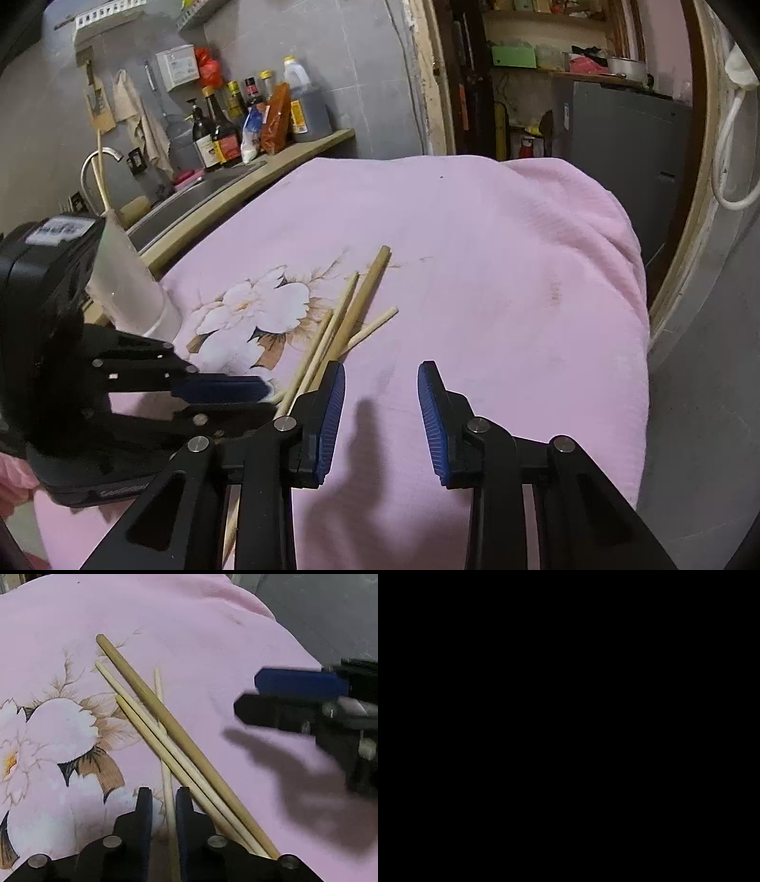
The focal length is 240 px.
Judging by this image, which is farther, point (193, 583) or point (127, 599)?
point (193, 583)

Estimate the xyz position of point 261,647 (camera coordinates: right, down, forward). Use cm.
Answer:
(6.9, -7.5, 21.1)

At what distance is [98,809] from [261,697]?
0.097 meters

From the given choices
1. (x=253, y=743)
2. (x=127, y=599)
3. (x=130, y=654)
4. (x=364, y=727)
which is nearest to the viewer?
(x=364, y=727)

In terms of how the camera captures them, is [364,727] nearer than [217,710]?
Yes

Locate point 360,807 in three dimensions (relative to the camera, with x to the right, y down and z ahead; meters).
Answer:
(0.123, 0.054, 0.131)

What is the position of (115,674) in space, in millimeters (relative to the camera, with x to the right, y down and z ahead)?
(-53, -39, 165)

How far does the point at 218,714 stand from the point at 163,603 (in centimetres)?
14.9

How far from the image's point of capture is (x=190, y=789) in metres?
0.125

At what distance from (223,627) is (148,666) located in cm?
9.5

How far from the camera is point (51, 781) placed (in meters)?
0.111

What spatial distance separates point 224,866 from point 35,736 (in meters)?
0.125

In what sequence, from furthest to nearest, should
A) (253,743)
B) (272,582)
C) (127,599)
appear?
(272,582), (127,599), (253,743)

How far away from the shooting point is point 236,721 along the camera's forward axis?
0.157m

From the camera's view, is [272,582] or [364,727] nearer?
[364,727]

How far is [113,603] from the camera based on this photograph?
0.219 meters

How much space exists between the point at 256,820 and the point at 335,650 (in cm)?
72.1

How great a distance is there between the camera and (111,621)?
201 millimetres

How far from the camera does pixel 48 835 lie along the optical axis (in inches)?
3.68

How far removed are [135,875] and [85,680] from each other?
0.135 metres

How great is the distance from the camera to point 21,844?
0.087 meters

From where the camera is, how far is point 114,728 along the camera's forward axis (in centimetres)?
13.9

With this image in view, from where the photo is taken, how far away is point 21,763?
112 millimetres
